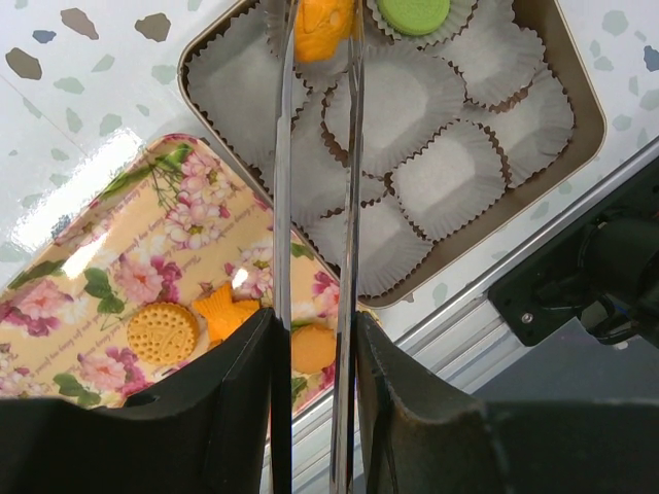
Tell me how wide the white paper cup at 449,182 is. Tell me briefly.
It measures about 2.8 inches.
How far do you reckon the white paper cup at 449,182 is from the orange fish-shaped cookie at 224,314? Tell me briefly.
About 7.2 inches, straight-line.
